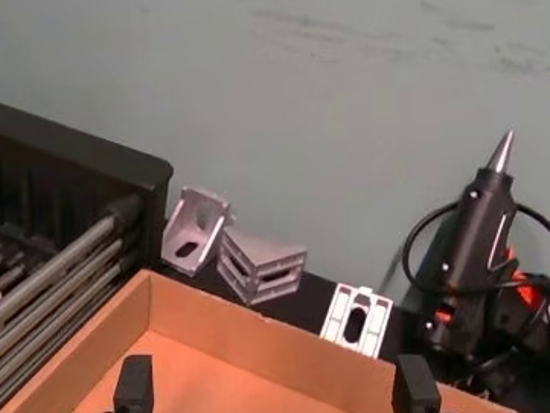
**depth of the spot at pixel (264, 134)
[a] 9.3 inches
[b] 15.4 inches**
b

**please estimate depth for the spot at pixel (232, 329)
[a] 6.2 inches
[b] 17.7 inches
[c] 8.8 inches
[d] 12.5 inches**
d

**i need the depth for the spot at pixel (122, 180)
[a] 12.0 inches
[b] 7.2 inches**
a

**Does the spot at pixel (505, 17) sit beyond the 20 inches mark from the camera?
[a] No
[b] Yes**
a

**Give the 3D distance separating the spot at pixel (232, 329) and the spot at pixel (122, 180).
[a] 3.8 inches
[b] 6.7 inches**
a

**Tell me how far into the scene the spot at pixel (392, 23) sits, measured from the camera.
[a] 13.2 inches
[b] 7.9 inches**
a

